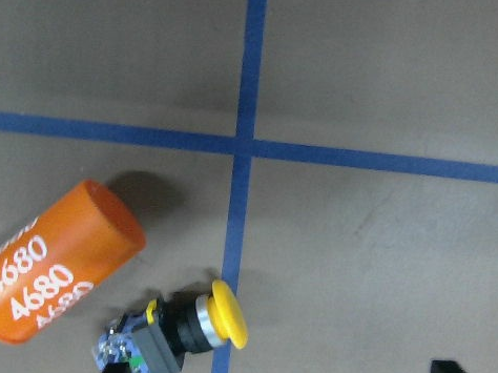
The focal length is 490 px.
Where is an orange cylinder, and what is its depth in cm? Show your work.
Position in the image: (59, 256)
Opposite edges: (21, 229), (78, 299)
Span in pixels = √((78 − 21)² + (299 − 229)²) = 90 px
Actual span ≈ 4.3 cm
Distance from the camera = focal length × actual span ÷ span in pixels = 490 × 4.3 ÷ 90 = 23.4 cm
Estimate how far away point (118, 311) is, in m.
0.277
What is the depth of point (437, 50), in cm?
26.7
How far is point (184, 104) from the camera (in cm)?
26.0
